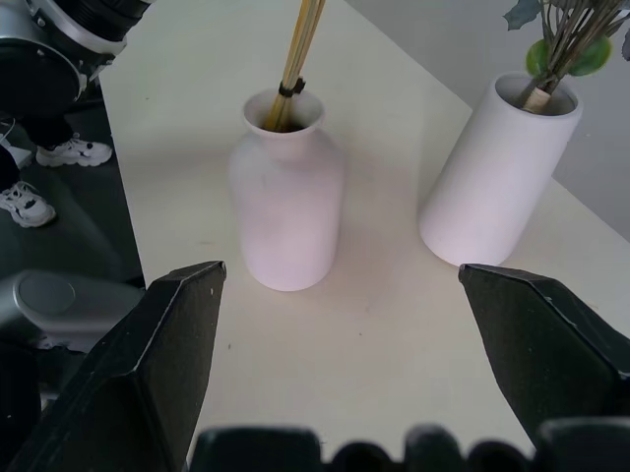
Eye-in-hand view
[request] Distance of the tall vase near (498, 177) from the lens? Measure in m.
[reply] 0.25 m
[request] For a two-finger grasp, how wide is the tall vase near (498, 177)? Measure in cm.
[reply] 7 cm
